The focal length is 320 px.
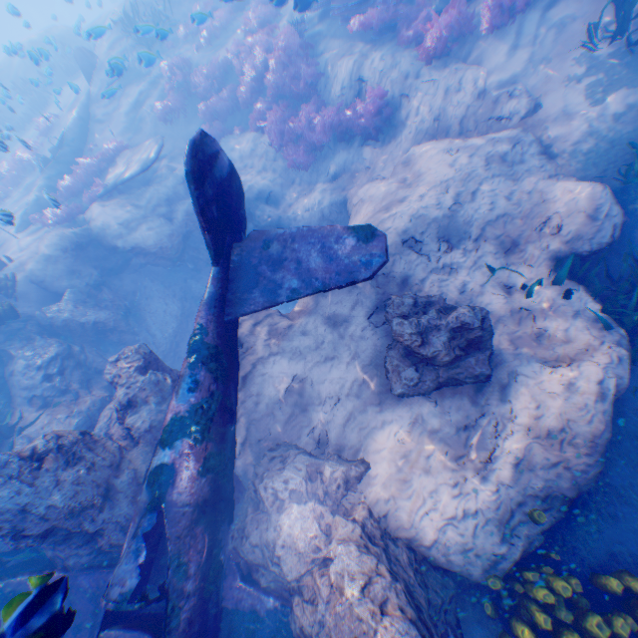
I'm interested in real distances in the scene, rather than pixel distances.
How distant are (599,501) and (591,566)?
0.75 meters

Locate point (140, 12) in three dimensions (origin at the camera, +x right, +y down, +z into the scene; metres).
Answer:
(-8.83, -15.12, 15.73)

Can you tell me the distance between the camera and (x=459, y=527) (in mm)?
3713

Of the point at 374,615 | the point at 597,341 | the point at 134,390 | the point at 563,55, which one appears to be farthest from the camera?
the point at 563,55

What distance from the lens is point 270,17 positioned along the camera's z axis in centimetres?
1303

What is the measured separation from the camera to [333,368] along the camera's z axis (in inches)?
212

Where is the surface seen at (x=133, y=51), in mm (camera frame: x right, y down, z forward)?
(-9152, -13176, 15703)

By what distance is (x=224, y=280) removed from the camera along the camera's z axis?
498 centimetres

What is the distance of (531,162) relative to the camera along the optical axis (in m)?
6.50

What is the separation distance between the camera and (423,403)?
4.58 metres

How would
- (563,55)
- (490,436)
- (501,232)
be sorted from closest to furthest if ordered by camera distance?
(490,436)
(501,232)
(563,55)

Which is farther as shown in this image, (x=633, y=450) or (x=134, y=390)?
(x=134, y=390)

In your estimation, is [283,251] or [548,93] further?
[548,93]

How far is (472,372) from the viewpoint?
4.45 m

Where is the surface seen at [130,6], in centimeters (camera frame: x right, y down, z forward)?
(-965, -1597, 1630)

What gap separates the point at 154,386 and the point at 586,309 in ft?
23.6

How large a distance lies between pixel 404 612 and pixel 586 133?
8.50 m

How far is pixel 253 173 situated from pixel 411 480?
11246 mm

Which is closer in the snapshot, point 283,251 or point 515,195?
point 283,251

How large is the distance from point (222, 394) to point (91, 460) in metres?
2.20

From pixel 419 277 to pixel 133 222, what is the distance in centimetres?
1068

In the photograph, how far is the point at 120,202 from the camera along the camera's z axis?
12195mm

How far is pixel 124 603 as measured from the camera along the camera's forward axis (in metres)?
3.10
